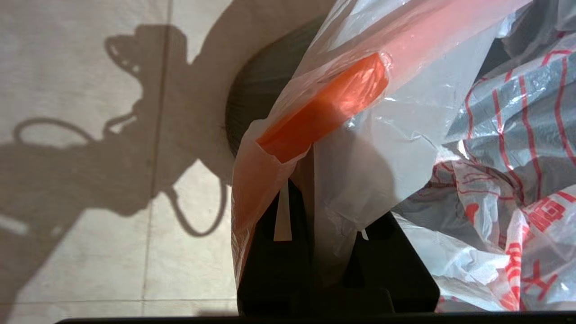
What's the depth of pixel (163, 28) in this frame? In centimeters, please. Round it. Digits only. 34
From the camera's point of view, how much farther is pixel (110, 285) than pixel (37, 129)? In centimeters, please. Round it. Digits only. 5
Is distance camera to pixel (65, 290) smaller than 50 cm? yes
